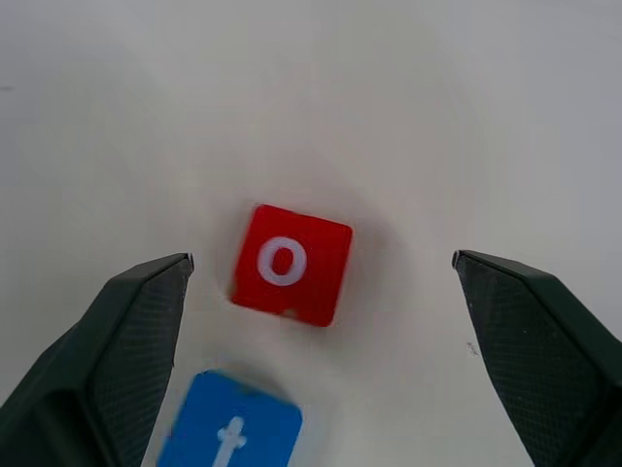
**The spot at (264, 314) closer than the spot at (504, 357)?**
nope

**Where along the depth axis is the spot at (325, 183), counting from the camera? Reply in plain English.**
The depth is 12.8 centimeters.

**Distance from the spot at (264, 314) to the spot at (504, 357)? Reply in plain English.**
approx 6.6 centimeters

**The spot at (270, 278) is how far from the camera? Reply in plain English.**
About 10.8 centimeters from the camera.

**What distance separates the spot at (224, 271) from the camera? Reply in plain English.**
Maybe 12.1 centimeters.

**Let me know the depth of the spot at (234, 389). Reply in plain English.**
Roughly 10.1 centimeters from the viewpoint.

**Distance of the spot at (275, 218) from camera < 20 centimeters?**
yep

